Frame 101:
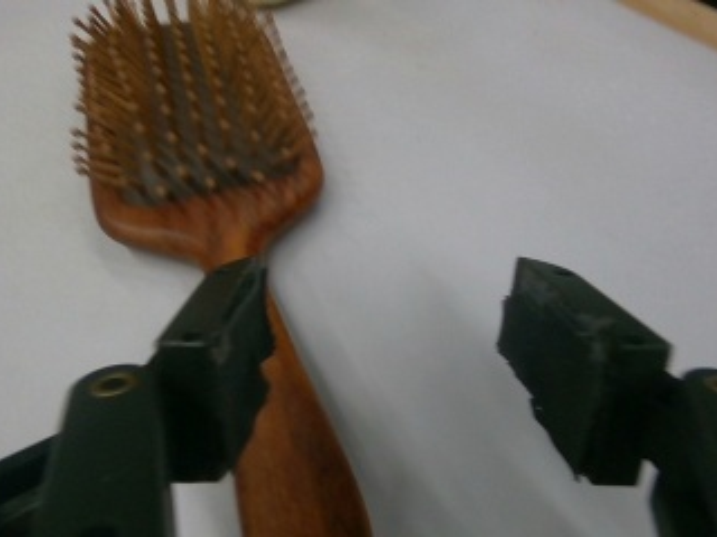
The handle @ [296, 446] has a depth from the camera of 5 inches.
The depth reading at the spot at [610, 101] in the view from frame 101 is 10 inches.
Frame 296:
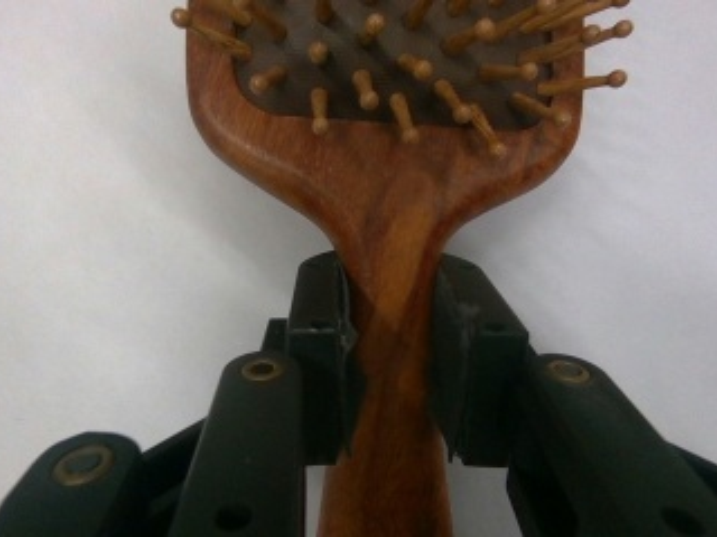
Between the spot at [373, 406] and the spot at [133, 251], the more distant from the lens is the spot at [133, 251].
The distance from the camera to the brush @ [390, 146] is 3 inches.
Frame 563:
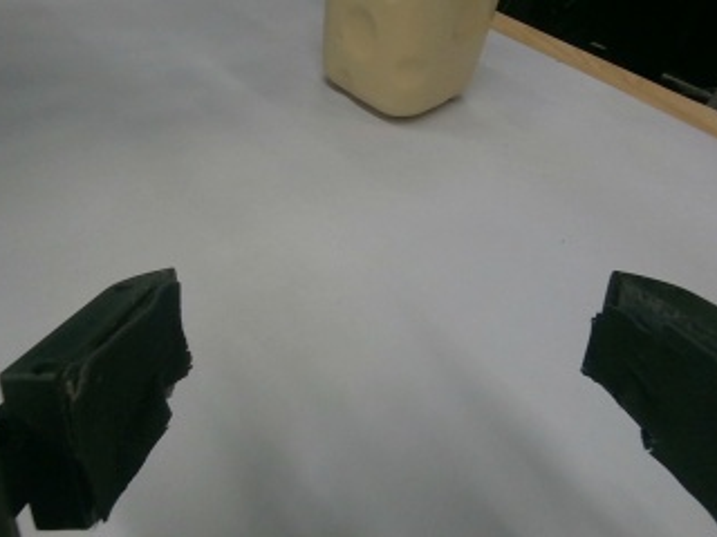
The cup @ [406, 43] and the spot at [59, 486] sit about 10 inches from each other.
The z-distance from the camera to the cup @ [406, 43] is 11 inches.
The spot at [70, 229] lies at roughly 8 inches from the camera.
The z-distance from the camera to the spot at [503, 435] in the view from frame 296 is 3 inches.
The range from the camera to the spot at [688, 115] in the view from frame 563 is 16 inches.
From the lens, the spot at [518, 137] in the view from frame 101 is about 9 inches away.
